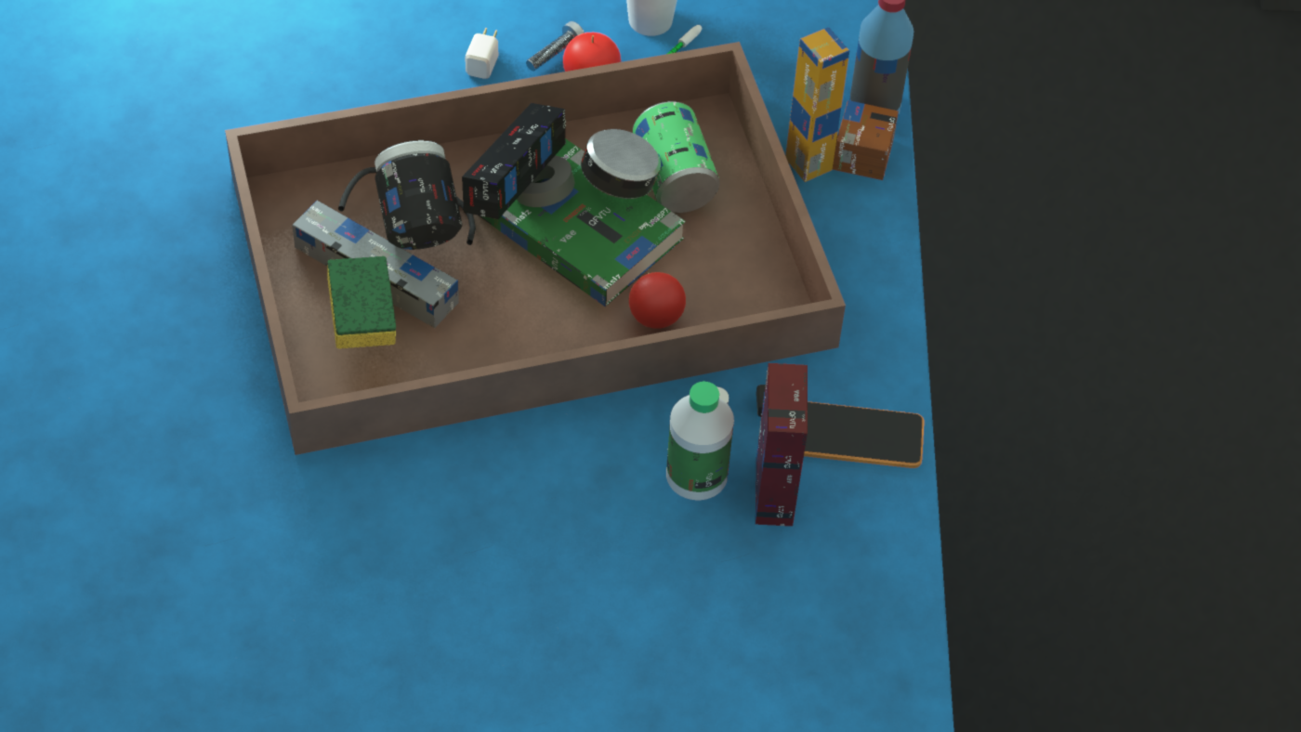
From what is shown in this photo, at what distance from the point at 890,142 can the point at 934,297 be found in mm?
724

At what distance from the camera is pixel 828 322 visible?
103.96 inches

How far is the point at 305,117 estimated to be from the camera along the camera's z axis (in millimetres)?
2754

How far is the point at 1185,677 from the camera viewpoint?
3148 mm

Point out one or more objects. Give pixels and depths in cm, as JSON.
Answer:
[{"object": "plug", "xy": [687, 38], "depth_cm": 294.0}, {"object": "phone", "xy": [864, 435], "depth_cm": 260.5}]

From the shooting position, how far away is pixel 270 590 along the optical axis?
2472 mm

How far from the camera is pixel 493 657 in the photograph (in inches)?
95.91

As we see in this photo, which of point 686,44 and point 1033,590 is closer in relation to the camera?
point 686,44

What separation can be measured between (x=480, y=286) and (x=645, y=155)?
23.3cm

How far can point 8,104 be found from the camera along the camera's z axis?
2849mm

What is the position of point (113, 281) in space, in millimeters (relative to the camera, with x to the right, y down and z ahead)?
(-591, -94, 2700)

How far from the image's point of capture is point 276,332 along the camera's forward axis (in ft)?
8.441

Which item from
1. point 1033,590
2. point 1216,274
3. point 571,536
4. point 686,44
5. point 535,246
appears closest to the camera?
point 571,536

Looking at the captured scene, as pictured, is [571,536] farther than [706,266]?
No

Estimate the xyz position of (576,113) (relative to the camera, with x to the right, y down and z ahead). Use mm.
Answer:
(-86, -294, 2856)

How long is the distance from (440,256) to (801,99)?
44.0 centimetres

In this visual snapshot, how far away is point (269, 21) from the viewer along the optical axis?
2944mm

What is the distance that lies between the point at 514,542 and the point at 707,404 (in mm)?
252
